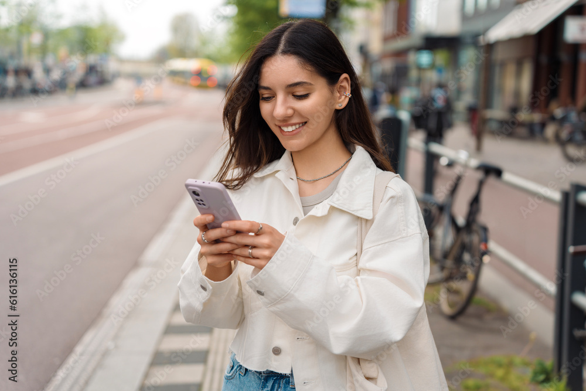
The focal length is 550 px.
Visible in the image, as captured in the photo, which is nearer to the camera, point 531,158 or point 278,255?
point 278,255

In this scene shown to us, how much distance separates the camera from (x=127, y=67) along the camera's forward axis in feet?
253

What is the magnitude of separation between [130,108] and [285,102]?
33.4m

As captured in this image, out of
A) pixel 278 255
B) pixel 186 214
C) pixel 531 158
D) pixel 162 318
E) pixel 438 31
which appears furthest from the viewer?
pixel 438 31

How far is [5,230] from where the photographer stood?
21.9ft

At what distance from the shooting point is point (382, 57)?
4472 cm

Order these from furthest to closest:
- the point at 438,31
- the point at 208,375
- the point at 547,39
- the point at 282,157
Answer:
the point at 438,31, the point at 547,39, the point at 208,375, the point at 282,157

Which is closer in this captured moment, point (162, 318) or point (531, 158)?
point (162, 318)

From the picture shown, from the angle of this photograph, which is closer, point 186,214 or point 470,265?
point 470,265

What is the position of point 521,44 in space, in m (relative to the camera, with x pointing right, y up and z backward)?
(8.88, 5.84, -21.47)

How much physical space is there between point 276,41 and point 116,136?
17161 mm

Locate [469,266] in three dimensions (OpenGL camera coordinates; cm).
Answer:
(138, -56, -434)

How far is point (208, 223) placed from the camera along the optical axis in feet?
4.72

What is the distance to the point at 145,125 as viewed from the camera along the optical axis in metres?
22.7

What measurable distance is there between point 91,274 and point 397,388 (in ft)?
14.8

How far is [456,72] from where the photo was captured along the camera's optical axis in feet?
90.8

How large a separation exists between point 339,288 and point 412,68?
35995 millimetres

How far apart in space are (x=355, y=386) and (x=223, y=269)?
1.62 feet

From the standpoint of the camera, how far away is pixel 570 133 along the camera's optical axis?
12945mm

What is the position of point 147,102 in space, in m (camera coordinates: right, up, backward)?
(-10.59, 6.77, -40.22)

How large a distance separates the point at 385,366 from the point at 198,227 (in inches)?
25.7

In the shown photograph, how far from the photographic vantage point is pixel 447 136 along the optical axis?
20453mm

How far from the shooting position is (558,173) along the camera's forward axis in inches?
450
